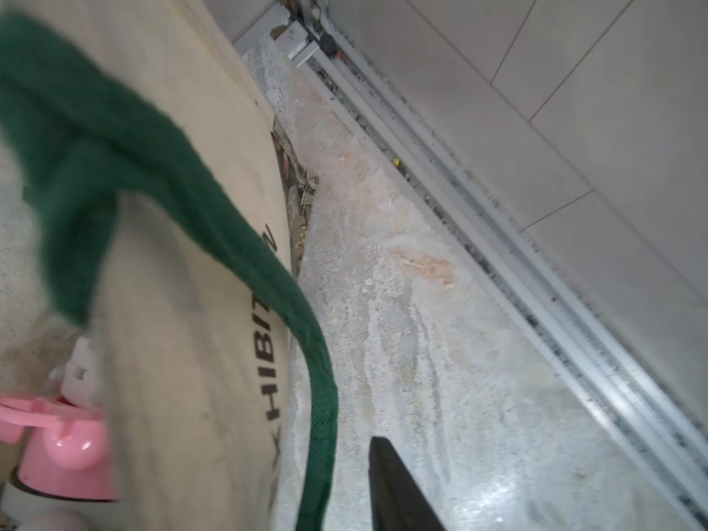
Could you work out the distance between the wall at (x=616, y=151) and the surface at (x=326, y=59)? Report lengths in inches. Round it. Answer in JSON.
Answer: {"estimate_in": 10}
What's the camera's distance to the metal rail at (x=505, y=275)? Report lengths in inches. Round it. Answer in JSON.
Answer: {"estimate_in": 10}
Next: the surface at (x=460, y=253) or the wall at (x=616, y=151), which is closer to the camera? Answer in JSON.
Answer: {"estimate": "wall at (x=616, y=151)"}
the surface at (x=534, y=48) or the surface at (x=533, y=432) nearer to camera
Answer in JSON.
Answer: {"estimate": "surface at (x=534, y=48)"}
